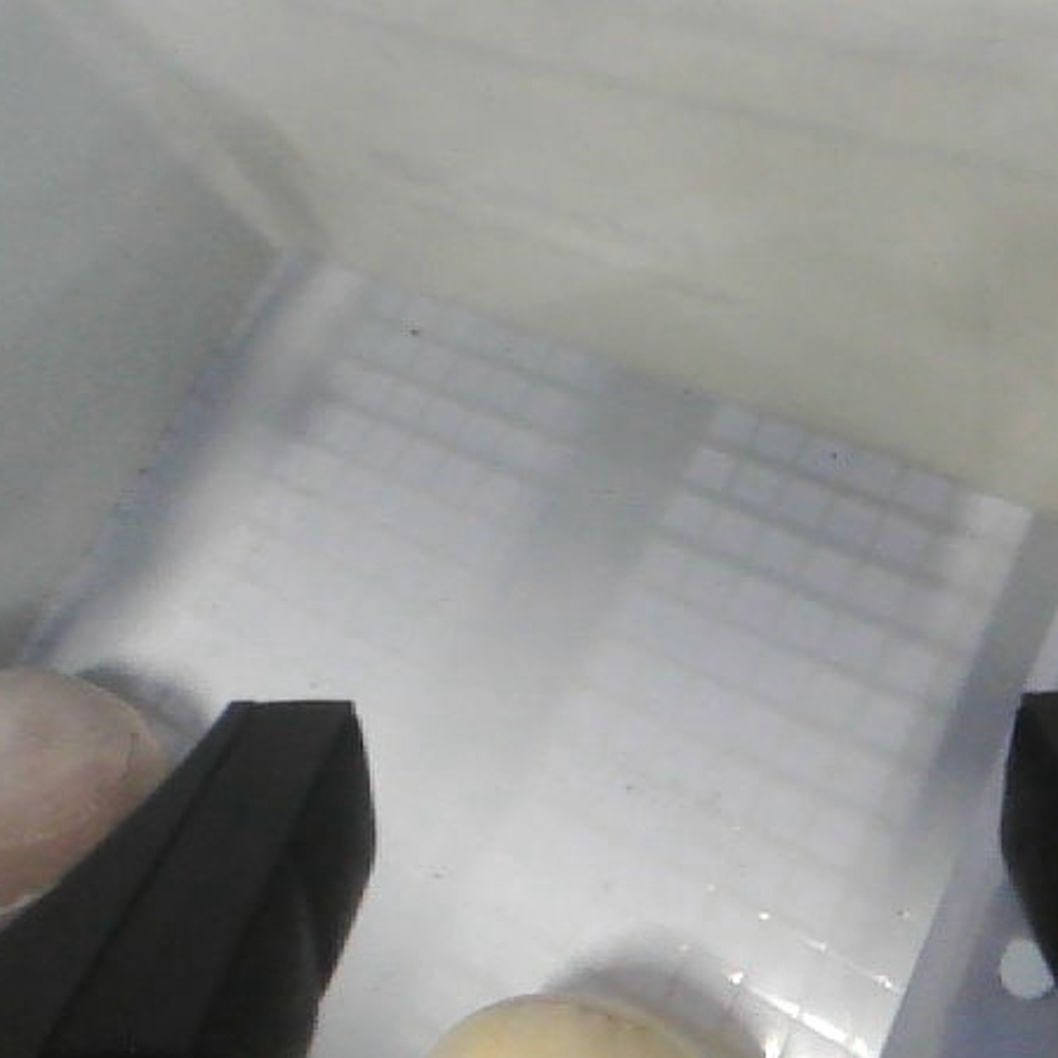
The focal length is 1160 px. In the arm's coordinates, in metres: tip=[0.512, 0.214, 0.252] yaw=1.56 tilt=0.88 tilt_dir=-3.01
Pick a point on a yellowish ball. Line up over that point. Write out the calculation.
Yellowish ball: at (578, 1037)
Going straight down, the gripper lands at: (806, 981)
Offset right in the picture ≈ -0.050 m
Offset up in the picture ≈ -0.017 m
Picture right, in the arm's axes = (cos(yaw), sin(yaw)) = (cos(1.56), sin(1.56)) = (0.011, 1.000)
Picture up, in the arm's axes = (-sin(yaw), cos(yaw)) = (-1.000, 0.011)
Move = offset right * picture right + offset up * picture up = -0.050 * (0.011, 1.000) + (-0.017) * (-1.000, 0.011) = (0.016, -0.050) m
New position = tip + move = (0.512, 0.214) + (0.016, -0.050) = (0.528, 0.164) m
Length of the move = sqrt(0.016^2 + (-0.050)^2) = 0.052 m
Lined up before the move (within 0.02 m)? 0.052 >= 0.02, so no
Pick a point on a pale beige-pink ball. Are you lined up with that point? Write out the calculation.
Pale beige-pink ball: at (12, 802)
Going straight down, the gripper lands at: (806, 981)
Offset right in the picture ≈ -0.214 m
Offset up in the picture ≈ 0.044 m
Picture right, in the arm's axes = (cos(yaw), sin(yaw)) = (cos(1.56), sin(1.56)) = (0.011, 1.000)
Picture up, in the arm's axes = (-sin(yaw), cos(yaw)) = (-1.000, 0.011)
Move = offset right * picture right + offset up * picture up = -0.214 * (0.011, 1.000) + 0.044 * (-1.000, 0.011) = (-0.046, -0.214) m
New position = tip + move = (0.512, 0.214) + (-0.046, -0.214) = (0.466, 0.000) m
Length of the move = sqrt((-0.046)^2 + (-0.214)^2) = 0.219 m
Lined up (within 0.02 m)? 0.219 >= 0.02, so no
